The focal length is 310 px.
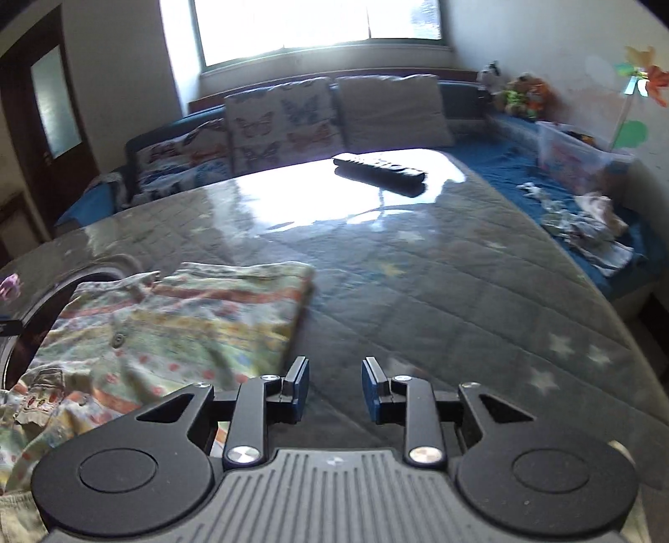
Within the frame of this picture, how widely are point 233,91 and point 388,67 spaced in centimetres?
124.9

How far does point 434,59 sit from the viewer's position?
1.996m

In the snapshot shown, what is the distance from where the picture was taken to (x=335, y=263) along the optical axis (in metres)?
0.294

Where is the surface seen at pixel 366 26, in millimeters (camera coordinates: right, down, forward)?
(262, -2202, 1892)

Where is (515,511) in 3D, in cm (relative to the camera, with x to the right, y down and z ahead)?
(3.0, 3.7, 3.5)

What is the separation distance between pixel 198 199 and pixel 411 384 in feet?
1.646

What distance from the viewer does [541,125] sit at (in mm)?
1032

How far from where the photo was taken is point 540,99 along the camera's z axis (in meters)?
1.191

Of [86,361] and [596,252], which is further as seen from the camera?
[596,252]

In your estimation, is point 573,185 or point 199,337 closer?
point 199,337

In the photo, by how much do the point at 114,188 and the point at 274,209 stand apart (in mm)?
1631

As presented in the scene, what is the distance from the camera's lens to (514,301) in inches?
9.00

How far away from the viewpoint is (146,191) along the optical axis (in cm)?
141.4

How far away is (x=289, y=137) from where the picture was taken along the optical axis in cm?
152.9

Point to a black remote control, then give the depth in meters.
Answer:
(381, 169), 0.428 meters

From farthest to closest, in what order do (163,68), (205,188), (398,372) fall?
1. (163,68)
2. (205,188)
3. (398,372)

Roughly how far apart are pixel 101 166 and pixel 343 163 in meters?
2.166

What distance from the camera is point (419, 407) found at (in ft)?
0.251

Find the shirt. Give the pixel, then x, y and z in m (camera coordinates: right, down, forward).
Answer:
[167,326], at (-0.146, 0.032, 0.243)
